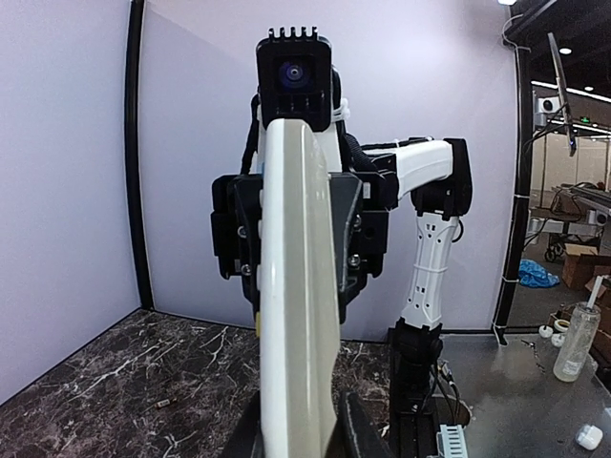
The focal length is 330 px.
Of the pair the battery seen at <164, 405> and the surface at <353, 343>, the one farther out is the surface at <353, 343>.
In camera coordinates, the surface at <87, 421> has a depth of 43.1 centimetres.
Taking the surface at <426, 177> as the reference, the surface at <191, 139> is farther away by 41.7 centimetres.
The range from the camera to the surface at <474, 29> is 57.5 centimetres.
